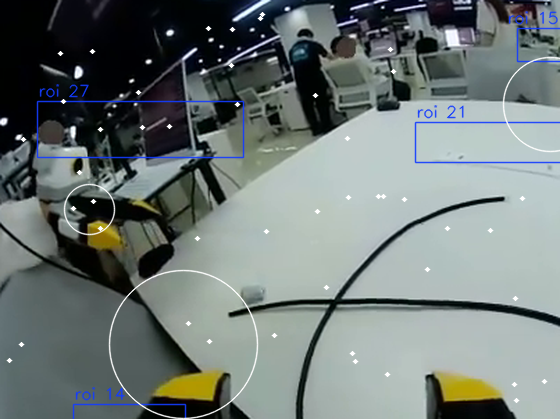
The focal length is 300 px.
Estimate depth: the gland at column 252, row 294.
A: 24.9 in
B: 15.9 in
B

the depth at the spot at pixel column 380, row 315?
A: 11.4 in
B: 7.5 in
A

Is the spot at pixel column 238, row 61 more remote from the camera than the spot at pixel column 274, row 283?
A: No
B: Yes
B

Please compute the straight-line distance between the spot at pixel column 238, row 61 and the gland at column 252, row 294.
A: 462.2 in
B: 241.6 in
B

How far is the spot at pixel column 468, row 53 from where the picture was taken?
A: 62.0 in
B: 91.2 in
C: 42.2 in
C

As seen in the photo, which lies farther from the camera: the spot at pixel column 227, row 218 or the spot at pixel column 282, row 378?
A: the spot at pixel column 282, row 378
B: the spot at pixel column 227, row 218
B

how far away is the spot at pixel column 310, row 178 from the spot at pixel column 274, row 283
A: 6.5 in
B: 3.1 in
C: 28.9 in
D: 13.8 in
D

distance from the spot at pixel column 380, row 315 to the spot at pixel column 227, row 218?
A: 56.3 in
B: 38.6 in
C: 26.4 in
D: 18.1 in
D

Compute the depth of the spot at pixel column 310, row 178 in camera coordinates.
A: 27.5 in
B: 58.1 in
A

